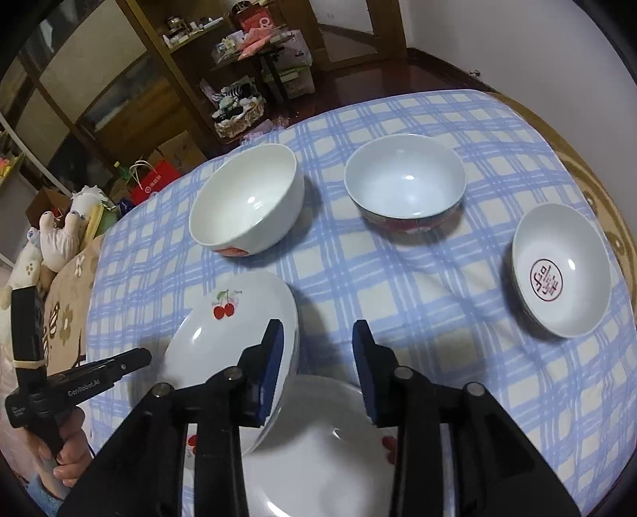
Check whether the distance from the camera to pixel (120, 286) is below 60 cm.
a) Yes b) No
a) Yes
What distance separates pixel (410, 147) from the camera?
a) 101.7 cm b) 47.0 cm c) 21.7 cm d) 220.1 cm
c) 21.7 cm
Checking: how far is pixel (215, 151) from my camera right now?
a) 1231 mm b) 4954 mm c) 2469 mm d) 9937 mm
a) 1231 mm
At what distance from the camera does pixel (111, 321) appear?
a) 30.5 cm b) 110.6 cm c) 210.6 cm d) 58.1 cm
a) 30.5 cm
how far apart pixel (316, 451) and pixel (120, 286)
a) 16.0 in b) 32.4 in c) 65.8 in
a) 16.0 in
